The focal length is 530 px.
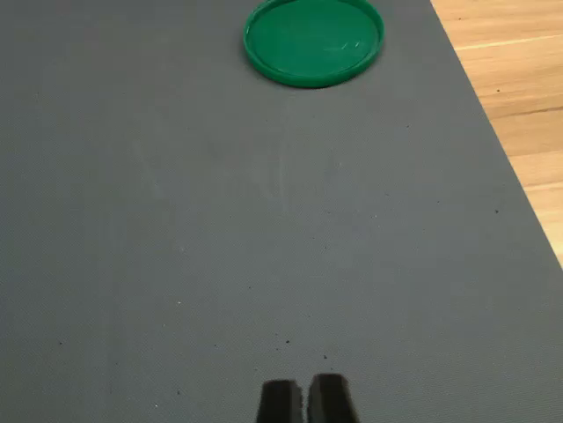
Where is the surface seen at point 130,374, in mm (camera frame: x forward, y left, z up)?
(222, 63, -67)

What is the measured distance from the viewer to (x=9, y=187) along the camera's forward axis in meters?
0.29

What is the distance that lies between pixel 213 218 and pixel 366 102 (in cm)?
11.3

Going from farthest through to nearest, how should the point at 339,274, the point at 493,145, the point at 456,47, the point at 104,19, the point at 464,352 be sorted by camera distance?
the point at 104,19 > the point at 456,47 > the point at 493,145 > the point at 339,274 > the point at 464,352

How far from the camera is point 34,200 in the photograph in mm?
280

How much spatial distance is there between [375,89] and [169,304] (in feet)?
0.56

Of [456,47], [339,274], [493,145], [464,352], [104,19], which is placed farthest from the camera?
[104,19]

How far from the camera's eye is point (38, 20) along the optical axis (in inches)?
14.65

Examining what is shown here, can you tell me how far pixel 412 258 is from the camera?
0.809 feet

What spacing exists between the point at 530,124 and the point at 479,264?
0.10m

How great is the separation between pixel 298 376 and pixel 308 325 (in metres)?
0.02

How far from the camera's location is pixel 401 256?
24.8cm

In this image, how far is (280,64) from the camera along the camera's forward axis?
325 millimetres

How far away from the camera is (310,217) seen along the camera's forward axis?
0.26m

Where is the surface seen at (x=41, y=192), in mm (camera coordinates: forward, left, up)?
(282, 126, 10)

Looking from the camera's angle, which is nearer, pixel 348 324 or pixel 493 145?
pixel 348 324

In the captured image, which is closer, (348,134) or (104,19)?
(348,134)

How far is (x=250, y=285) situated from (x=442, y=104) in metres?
0.15

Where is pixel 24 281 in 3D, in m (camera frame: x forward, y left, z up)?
(0.251, 0.120, -0.032)

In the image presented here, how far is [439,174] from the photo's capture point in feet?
0.90

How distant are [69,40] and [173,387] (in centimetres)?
25.0

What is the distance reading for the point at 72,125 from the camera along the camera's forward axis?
12.21 inches

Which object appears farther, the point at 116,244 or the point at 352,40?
the point at 352,40
